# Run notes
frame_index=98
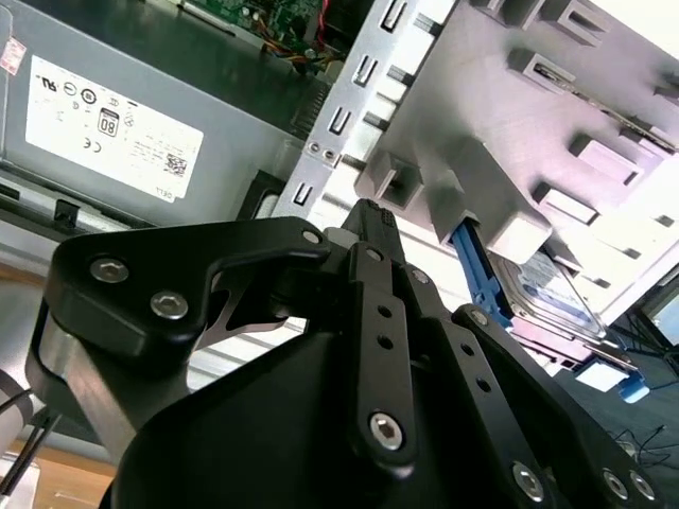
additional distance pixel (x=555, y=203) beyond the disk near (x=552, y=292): 6.1 cm.
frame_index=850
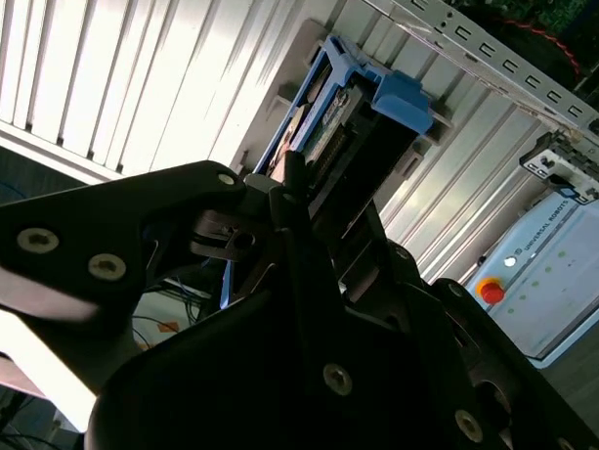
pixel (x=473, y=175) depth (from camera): 50.4 cm.
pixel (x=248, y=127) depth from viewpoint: 47.6 cm.
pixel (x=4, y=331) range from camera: 6.9 cm.
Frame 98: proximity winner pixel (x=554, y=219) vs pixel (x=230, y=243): Pixel (x=230, y=243).
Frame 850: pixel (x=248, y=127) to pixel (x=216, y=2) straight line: 13.9 cm.
